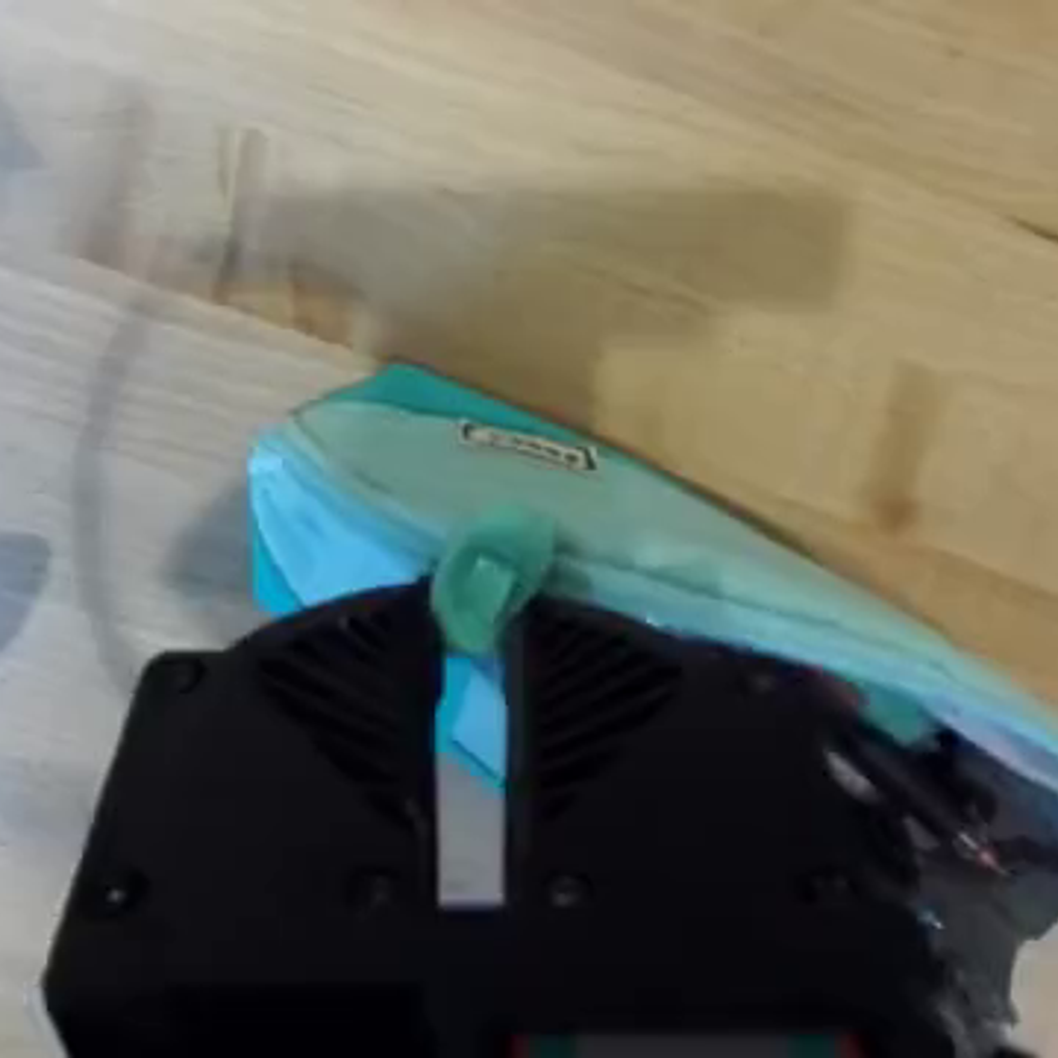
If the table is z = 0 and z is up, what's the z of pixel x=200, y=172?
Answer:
It's 0.0cm up.
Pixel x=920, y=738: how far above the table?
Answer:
It's 3.2cm up.
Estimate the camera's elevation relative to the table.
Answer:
The camera is at 29.2cm.
